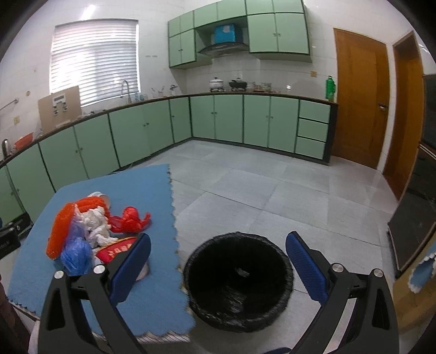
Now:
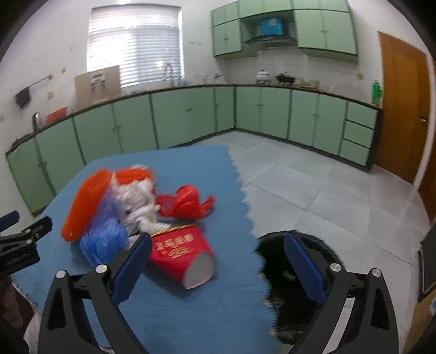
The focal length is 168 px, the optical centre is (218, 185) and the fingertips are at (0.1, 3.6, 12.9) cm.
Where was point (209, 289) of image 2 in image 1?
[146, 281]
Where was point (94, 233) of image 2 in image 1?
[69, 248]
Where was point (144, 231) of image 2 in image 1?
[100, 244]
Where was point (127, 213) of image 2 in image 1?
[89, 232]
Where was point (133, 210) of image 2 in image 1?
[92, 229]
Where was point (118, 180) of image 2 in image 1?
[80, 209]
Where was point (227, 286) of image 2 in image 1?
[157, 278]
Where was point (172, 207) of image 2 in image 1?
[120, 224]
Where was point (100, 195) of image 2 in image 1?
[69, 221]
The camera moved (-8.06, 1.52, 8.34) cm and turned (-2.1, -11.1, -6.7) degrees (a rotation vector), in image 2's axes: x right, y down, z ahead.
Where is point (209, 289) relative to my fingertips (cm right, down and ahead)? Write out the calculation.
In image 1: (146, 281)
Lens distortion: too large to triangulate
Depth ≈ 17.0 cm
Right of the camera ≈ -1.0 cm
Down from the camera ≈ 12.2 cm
From the fingertips = (right, down, depth) - fingertips = (-1.0, 12.2, 17.0) - (0.1, 3.6, 12.9) = (-1.1, 8.6, 4.1) cm
If I closed now, would that point be between the fingertips? no
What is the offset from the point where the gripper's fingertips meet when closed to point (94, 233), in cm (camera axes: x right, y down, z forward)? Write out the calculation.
In image 1: (69, 248)
Lens distortion: too large to triangulate
Depth ≈ 15.5 cm
Right of the camera ≈ -14.8 cm
Down from the camera ≈ 5.7 cm
From the fingertips = (right, down, depth) - fingertips = (-14.8, 5.7, 15.5) - (0.1, 3.6, 12.9) = (-14.9, 2.1, 2.6) cm
If I closed now, would that point be between the fingertips? no
